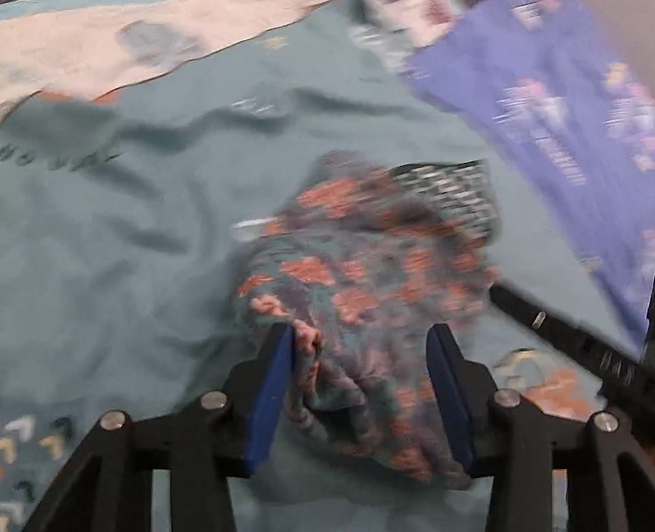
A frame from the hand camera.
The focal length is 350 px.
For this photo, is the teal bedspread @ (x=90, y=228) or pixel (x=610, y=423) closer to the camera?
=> Pixel (x=610, y=423).
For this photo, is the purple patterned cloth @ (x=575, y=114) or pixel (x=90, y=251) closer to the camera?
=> Pixel (x=90, y=251).
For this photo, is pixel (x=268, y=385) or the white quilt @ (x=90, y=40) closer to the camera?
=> Pixel (x=268, y=385).
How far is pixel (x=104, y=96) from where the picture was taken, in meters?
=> 0.195 meters.
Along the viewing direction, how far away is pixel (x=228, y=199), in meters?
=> 0.249 meters.
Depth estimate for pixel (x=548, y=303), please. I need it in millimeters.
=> 344 millimeters.
